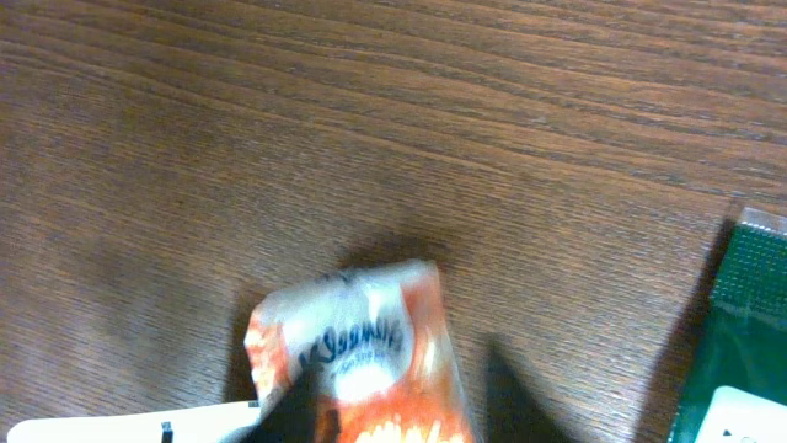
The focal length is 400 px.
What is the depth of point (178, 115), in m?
0.138
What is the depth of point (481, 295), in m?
0.121
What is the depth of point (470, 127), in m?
0.118
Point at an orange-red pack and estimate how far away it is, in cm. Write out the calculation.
Position in the image: (353, 325)
Endpoints: (256, 388), (450, 347)
Size in the image = √((450 − 256)² + (388 − 347)²) = 198 px
Physical size ≈ 5.2 cm
Distance from the camera = focal length × physical size / size in the image = 400 × 5.2 / 198 = 10.5 cm
